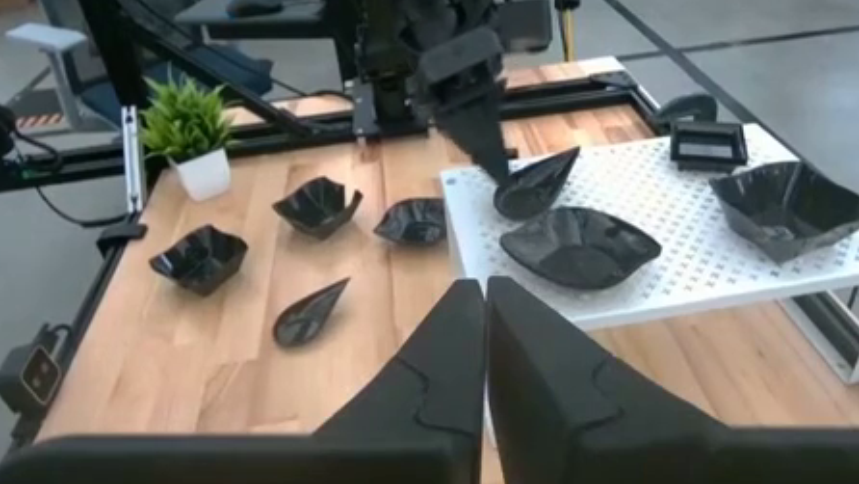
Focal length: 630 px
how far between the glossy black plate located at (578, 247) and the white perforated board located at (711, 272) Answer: approx 10.0 cm
